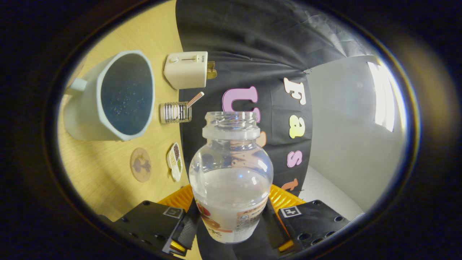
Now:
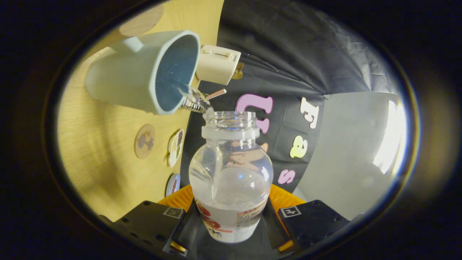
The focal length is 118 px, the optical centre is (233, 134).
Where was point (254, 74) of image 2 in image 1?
[229, 69]
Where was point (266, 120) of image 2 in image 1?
[256, 109]
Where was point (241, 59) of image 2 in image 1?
[210, 58]
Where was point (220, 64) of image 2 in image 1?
[190, 69]
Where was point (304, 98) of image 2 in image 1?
[285, 78]
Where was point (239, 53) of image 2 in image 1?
[205, 53]
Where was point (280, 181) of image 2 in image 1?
[289, 164]
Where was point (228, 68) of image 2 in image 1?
[200, 70]
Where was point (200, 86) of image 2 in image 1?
[180, 95]
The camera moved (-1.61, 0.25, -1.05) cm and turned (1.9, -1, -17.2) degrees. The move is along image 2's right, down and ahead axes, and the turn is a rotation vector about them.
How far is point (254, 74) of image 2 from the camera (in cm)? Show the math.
Same point in image 1: (229, 69)
Lens distortion: too large to triangulate
Depth ≈ 84.2 cm
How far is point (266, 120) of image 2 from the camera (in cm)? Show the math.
Same point in image 1: (256, 109)
Lens distortion: too large to triangulate
Depth ≈ 92.3 cm
